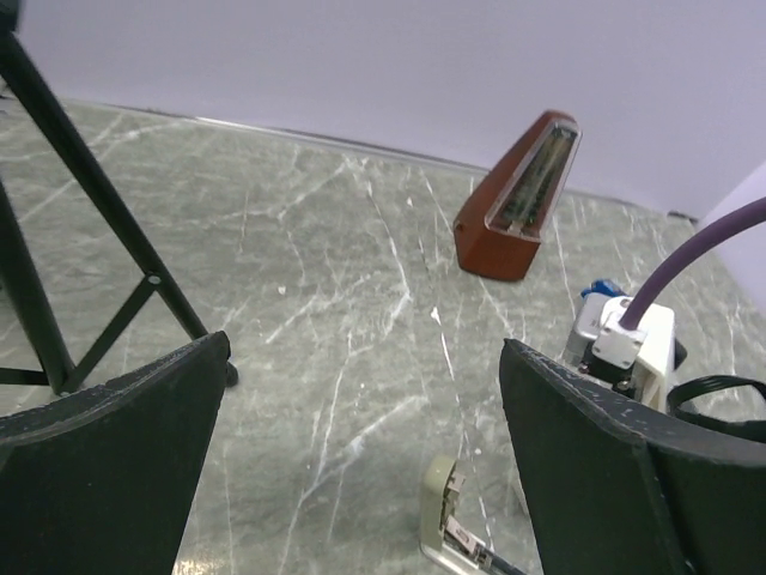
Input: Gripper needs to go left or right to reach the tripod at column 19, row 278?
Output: left
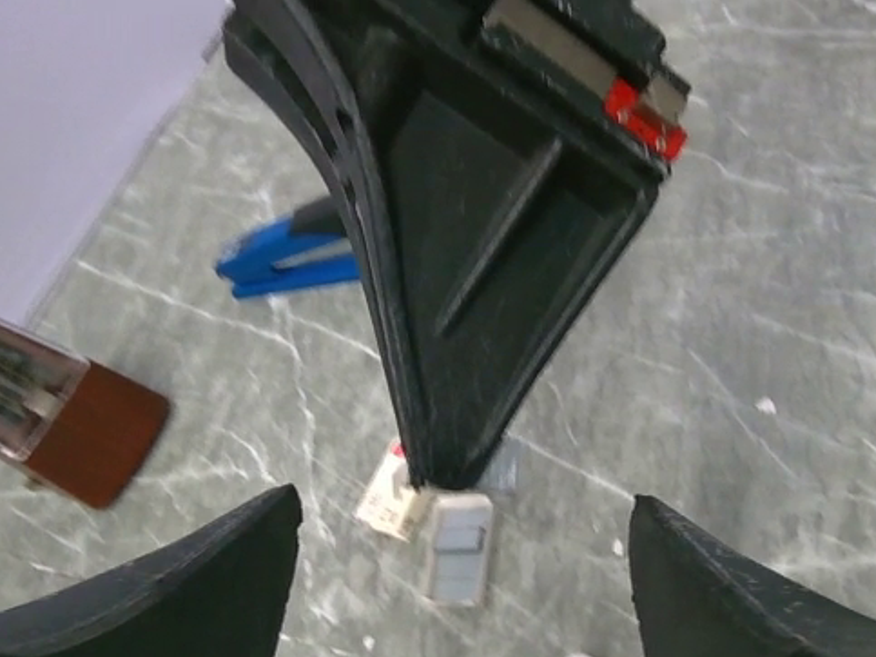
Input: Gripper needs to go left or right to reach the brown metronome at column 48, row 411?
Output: left
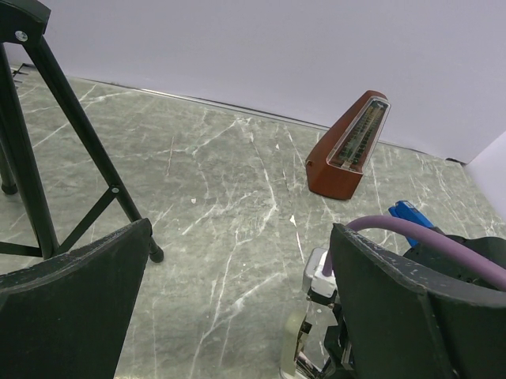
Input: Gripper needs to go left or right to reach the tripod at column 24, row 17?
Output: left
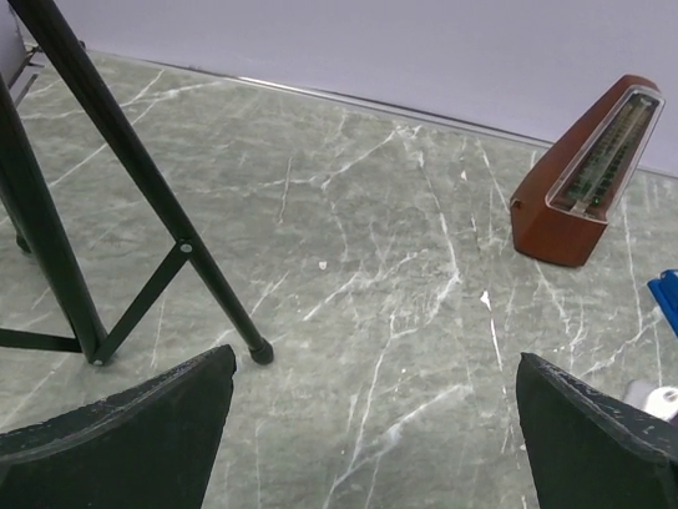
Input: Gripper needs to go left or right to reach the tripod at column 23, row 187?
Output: left
